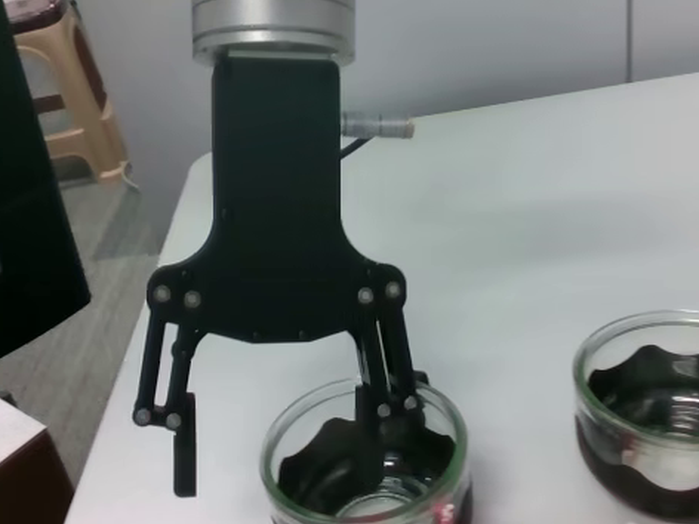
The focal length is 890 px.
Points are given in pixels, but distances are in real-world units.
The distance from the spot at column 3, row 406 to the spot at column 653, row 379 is 601 mm.
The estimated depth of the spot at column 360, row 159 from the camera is 614 mm.
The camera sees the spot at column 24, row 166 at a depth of 624 mm.
